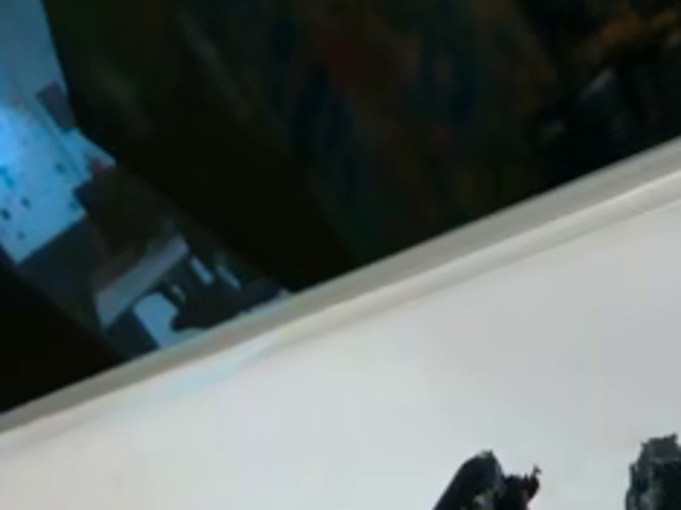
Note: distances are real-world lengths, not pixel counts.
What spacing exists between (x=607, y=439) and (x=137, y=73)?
50.7 centimetres

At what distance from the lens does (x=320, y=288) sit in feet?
2.797

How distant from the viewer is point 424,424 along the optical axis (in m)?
0.830

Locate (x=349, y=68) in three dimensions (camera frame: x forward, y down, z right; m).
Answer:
(0.772, -0.152, 0.009)

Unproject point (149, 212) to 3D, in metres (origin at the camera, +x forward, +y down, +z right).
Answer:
(0.923, -0.041, -0.169)

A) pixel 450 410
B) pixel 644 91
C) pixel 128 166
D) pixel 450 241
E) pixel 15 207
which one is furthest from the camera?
pixel 15 207

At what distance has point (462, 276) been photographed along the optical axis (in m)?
0.742

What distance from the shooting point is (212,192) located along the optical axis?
2.897ft

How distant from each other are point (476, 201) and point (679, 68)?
20.3 centimetres

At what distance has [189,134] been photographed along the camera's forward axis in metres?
0.866

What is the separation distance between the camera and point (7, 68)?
2.994 feet

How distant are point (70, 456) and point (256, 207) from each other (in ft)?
1.161

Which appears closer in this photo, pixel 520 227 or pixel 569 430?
pixel 520 227

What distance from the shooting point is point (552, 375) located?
2.459 feet

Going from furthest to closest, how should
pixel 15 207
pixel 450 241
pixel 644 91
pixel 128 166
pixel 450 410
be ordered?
pixel 15 207, pixel 128 166, pixel 450 410, pixel 450 241, pixel 644 91

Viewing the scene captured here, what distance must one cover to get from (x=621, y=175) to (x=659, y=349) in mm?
140

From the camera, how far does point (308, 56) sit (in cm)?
78.2

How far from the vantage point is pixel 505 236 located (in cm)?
71.5

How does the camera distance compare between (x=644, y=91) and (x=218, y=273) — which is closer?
(x=644, y=91)

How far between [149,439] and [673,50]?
62.2cm

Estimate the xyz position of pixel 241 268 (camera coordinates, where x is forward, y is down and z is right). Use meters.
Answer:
(0.906, 0.011, -0.084)

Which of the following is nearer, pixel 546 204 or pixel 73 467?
pixel 546 204

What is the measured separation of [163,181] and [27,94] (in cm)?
14.5
